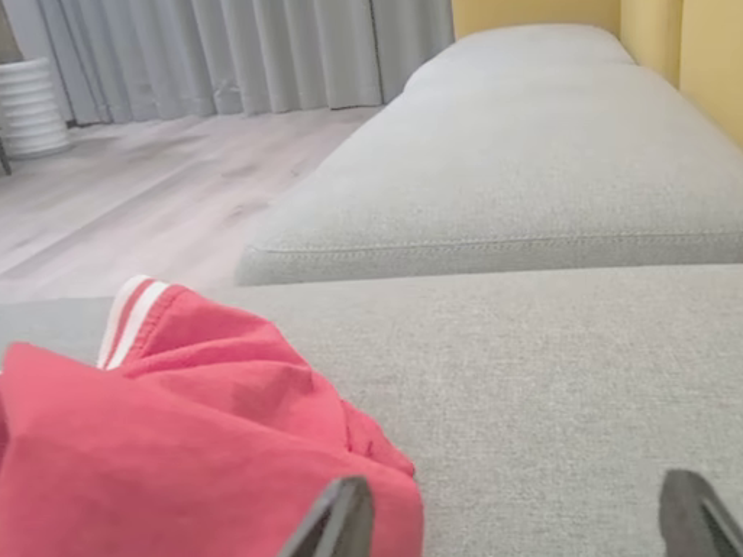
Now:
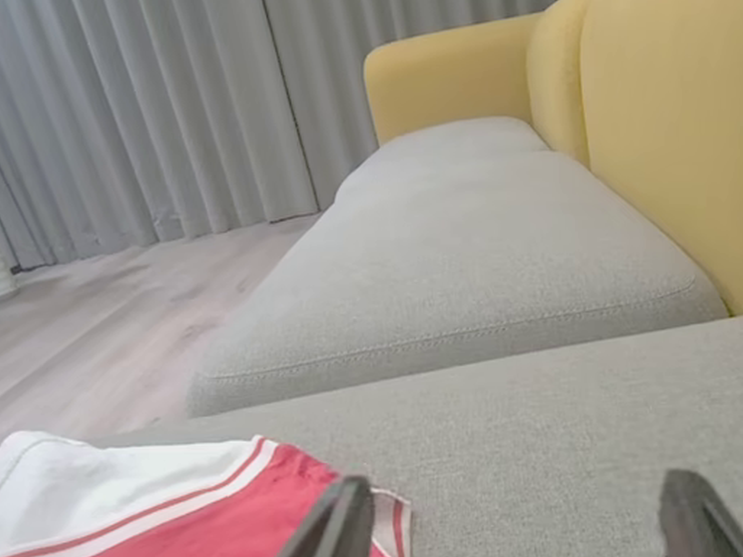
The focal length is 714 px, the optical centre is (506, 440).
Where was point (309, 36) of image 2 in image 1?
out of view
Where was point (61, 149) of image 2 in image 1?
[128, 3]
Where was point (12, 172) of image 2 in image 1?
[76, 21]
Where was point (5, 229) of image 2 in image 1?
[64, 80]
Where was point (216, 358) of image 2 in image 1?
[270, 231]
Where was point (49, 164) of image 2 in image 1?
[115, 17]
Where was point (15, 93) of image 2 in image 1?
out of view
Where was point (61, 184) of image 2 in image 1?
[124, 40]
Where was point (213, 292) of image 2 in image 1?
[267, 173]
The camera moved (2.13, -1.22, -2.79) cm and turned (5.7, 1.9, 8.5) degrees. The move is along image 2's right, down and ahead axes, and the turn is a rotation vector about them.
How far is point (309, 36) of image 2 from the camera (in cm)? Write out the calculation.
In image 1: out of view, so can't triangulate
Depth by eye ≈ 343.8 cm
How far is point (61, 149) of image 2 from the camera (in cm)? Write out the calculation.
In image 1: (128, 3)
Lens distortion: too large to triangulate
Depth by eye ≈ 356.7 cm
